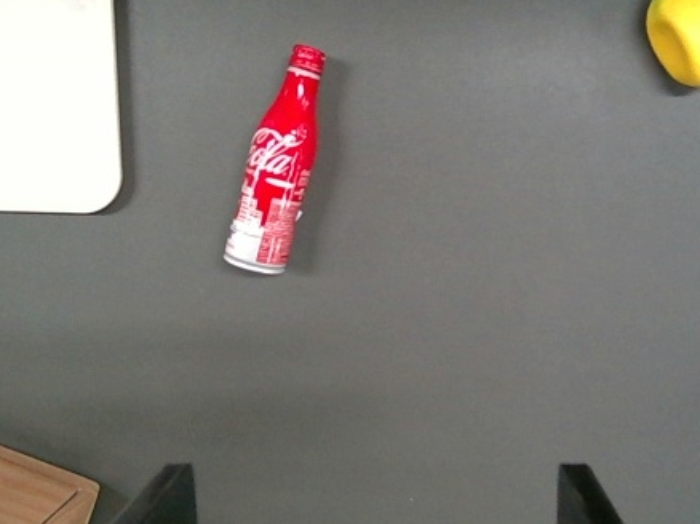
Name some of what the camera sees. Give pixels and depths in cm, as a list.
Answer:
- tray [0,55]: 55.9 cm
- tabletop [531,328]: 55.5 cm
- coke bottle [274,181]: 50.8 cm

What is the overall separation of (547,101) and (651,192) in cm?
12.4

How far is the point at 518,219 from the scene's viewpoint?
1.775 ft

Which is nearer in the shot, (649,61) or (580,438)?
(649,61)

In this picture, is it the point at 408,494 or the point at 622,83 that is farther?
the point at 408,494

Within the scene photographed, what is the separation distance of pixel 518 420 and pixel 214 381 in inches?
11.33

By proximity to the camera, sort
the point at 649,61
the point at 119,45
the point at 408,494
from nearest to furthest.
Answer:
1. the point at 649,61
2. the point at 119,45
3. the point at 408,494

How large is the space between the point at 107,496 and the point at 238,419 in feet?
0.502

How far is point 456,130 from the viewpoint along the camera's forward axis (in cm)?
53.5

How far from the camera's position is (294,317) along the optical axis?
573mm

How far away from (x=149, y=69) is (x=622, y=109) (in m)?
0.413

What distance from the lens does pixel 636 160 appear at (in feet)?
1.719

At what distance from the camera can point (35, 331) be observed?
0.597 metres

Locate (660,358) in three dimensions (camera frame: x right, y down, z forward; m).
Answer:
(0.290, 0.090, 0.549)

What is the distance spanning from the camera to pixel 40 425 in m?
0.611

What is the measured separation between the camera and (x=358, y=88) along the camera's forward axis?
537 millimetres

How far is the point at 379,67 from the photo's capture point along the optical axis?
533mm

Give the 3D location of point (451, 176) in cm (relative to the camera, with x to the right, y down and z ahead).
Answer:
(9.1, -7.6, 54.1)
